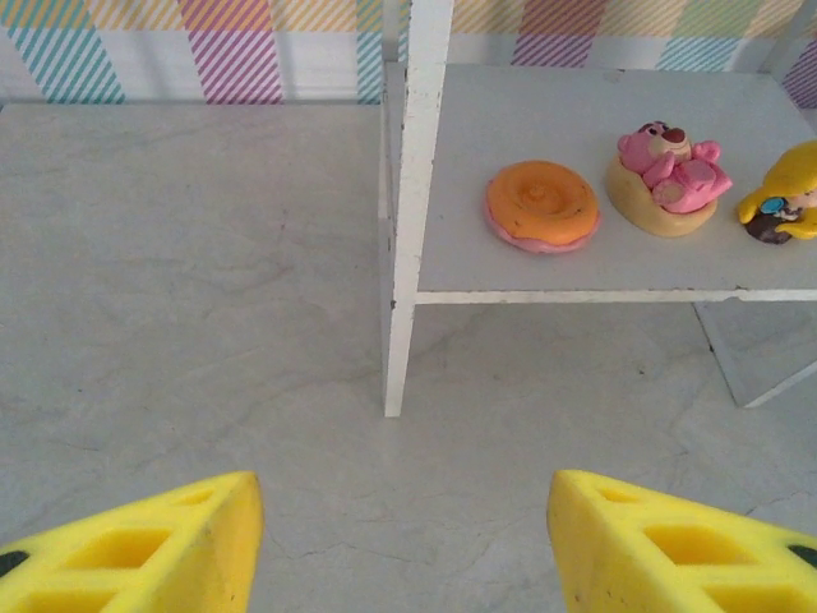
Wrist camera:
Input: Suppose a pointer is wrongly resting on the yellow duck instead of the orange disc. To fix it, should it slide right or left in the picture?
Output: left
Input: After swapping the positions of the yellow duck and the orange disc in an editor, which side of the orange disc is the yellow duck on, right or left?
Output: left
